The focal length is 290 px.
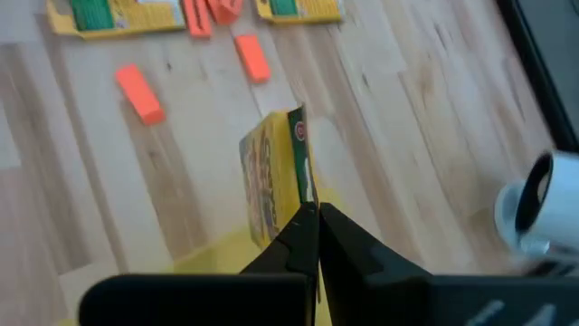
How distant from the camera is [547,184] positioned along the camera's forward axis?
318 mm

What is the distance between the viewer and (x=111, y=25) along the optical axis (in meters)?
0.28

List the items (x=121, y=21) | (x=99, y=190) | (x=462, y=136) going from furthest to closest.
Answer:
1. (x=462, y=136)
2. (x=121, y=21)
3. (x=99, y=190)

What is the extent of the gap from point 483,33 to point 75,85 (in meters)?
0.55

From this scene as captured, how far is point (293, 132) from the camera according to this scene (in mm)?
127

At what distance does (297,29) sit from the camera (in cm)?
35.6

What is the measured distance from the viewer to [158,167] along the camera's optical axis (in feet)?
0.93

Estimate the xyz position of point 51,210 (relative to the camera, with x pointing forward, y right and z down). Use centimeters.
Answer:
(25.3, -20.7, 3.9)

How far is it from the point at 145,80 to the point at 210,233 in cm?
16.6

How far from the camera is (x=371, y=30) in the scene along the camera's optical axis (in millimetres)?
390

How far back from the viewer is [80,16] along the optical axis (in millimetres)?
275

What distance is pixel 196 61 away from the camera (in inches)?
12.31

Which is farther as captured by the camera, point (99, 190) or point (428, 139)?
point (428, 139)

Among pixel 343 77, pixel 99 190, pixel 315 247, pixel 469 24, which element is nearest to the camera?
pixel 315 247

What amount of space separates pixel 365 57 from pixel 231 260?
293 millimetres

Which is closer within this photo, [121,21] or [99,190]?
[99,190]

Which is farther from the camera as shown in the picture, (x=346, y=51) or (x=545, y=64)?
(x=545, y=64)

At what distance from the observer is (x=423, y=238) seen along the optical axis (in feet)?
1.19

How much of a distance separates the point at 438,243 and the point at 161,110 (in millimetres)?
354

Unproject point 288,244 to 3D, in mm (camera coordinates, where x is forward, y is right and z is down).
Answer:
(72, -1, 20)

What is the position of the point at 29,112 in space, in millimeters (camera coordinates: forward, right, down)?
(259, -231, -46)

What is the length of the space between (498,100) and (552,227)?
209mm

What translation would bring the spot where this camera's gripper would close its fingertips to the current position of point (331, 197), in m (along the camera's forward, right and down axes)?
(0.225, 0.036, 0.018)

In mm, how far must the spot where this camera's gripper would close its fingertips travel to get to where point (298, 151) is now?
29

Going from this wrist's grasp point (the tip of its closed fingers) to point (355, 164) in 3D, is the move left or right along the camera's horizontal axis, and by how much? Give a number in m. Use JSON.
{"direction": "right", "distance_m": 0.067}

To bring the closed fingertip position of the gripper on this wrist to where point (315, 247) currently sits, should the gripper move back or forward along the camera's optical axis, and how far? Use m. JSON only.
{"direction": "back", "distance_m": 0.038}

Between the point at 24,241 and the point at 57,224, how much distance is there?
0.082ft
